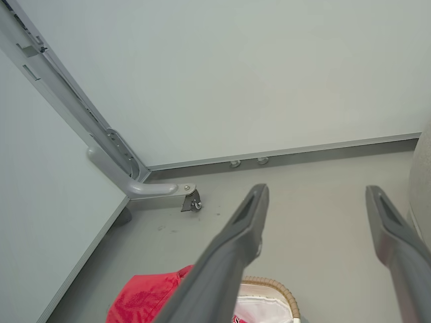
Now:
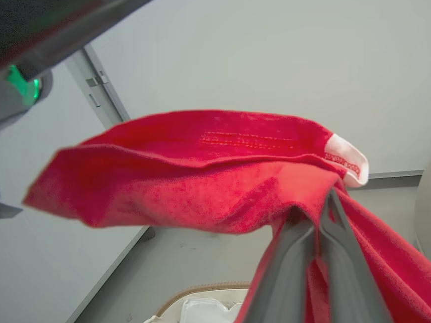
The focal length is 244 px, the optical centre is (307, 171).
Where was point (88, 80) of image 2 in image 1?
[24, 49]
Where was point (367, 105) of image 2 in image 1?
[354, 59]
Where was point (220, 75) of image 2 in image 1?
[177, 31]
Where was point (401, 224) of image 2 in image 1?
[394, 193]
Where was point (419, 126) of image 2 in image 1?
[414, 83]
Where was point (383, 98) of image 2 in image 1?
[372, 50]
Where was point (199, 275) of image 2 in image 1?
[180, 259]
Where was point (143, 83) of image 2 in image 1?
[89, 47]
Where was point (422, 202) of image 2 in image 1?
[418, 173]
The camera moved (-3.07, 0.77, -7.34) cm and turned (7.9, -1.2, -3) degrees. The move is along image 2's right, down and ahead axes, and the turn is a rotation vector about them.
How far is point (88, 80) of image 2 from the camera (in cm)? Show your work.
Same point in image 1: (24, 49)
Lens distortion: too large to triangulate
Depth by eye: about 60.7 cm
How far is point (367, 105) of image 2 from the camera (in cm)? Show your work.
Same point in image 1: (354, 59)
Lens distortion: small
With the camera's turn undone = (354, 59) rotated by (-7.9, 1.2, 3) degrees = (362, 100)
Parallax in x = 362 - 367 = -5 px, too small to triangulate
Depth by eye: about 67.2 cm
